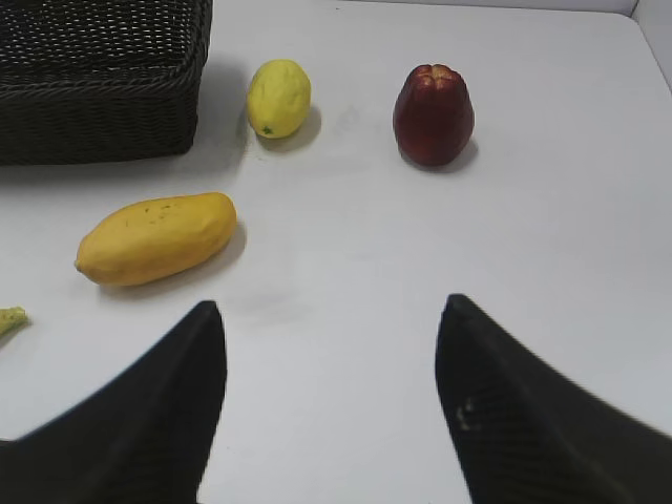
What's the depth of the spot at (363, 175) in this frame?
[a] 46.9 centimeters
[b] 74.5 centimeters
a

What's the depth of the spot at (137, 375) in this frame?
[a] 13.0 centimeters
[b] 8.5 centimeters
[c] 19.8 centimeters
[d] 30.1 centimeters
b

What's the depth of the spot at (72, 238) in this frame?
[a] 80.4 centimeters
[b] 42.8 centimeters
b

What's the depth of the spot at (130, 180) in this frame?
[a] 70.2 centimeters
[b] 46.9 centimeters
b

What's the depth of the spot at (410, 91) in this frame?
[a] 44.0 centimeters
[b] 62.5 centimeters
a

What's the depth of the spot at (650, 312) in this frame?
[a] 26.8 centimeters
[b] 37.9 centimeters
b

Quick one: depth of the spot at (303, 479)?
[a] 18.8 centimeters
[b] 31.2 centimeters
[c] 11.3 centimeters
b

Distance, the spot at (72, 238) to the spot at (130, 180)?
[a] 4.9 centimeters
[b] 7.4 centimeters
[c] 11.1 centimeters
b

